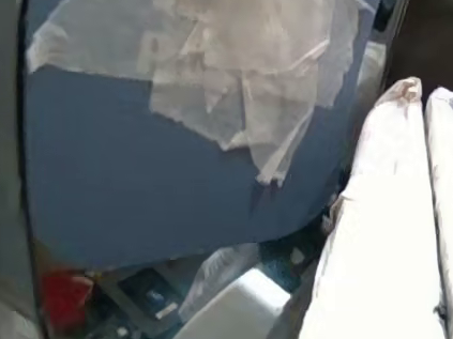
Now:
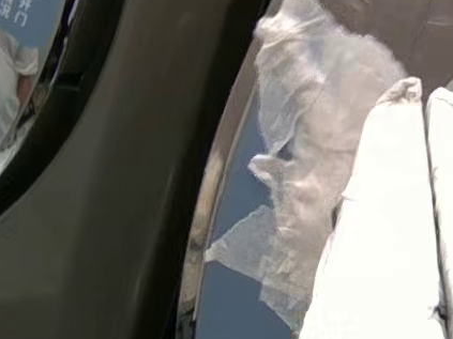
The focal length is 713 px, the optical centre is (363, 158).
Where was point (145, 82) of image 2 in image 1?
out of view
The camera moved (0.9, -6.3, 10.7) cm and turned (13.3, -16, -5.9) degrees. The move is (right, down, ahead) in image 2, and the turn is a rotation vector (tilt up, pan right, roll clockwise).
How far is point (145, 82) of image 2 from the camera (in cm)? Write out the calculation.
Match in image 1: out of view, so can't triangulate
Depth by eye ≈ 42.8 cm
